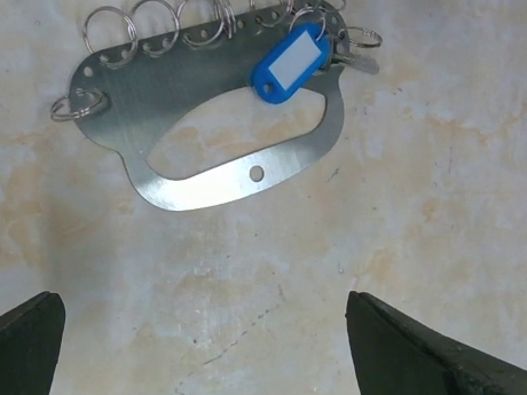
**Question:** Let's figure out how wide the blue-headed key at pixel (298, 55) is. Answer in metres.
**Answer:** around 0.023m

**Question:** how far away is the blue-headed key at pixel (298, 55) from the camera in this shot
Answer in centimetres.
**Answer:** around 24.6cm

